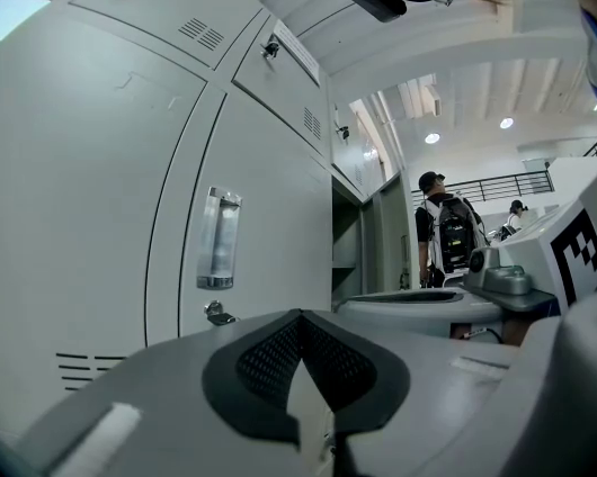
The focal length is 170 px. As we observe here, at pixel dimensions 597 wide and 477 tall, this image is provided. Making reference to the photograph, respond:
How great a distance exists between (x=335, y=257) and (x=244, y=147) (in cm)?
54.7

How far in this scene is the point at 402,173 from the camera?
1.144 feet

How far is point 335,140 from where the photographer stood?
435 mm

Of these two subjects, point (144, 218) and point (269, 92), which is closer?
point (144, 218)

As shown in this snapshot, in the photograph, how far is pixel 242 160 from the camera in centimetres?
20.6

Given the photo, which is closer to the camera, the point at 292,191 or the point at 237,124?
the point at 237,124

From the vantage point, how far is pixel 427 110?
131.12 inches

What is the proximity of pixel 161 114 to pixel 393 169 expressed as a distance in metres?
6.719

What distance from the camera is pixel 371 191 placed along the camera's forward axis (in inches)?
27.55

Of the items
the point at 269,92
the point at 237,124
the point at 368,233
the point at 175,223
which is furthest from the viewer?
the point at 368,233

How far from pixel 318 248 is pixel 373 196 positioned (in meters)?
0.300

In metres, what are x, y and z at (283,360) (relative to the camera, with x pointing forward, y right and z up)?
(0.086, -0.009, -0.070)

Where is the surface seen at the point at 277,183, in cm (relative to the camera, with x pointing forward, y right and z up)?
(25.5, -3.3, 8.5)

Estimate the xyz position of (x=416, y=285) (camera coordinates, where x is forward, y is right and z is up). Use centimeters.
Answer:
(30.7, 24.4, -10.0)

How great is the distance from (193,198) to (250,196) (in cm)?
7.5

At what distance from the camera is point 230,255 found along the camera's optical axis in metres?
0.187

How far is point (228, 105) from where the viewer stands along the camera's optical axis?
0.611ft

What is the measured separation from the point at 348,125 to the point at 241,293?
686mm

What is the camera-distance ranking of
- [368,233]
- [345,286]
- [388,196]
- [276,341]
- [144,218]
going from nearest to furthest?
[276,341] → [144,218] → [388,196] → [368,233] → [345,286]

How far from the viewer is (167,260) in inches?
5.33

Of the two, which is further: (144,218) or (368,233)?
(368,233)

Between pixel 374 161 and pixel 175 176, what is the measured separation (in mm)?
1065

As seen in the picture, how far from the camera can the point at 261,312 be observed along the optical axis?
214 mm
